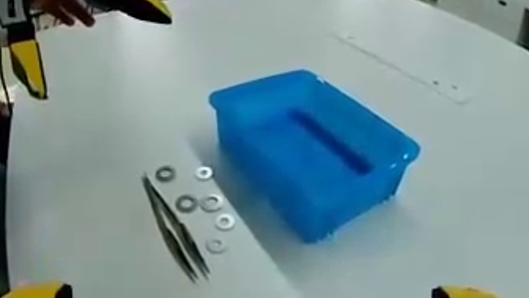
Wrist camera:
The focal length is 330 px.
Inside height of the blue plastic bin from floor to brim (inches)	2 inches
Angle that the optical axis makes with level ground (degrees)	39 degrees
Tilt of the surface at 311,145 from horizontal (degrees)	1 degree
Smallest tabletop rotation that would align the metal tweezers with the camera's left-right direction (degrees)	57 degrees
